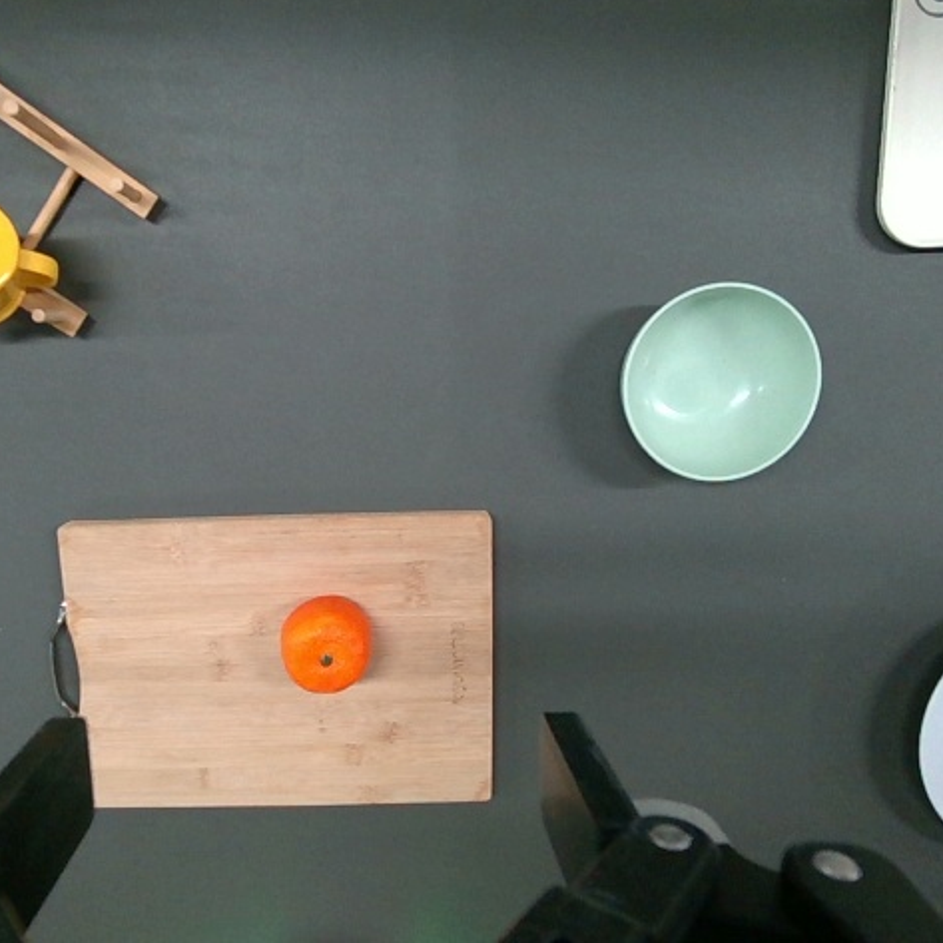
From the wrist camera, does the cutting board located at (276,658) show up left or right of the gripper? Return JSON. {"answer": "left"}
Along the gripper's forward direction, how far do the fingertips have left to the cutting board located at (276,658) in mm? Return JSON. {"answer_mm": 429}
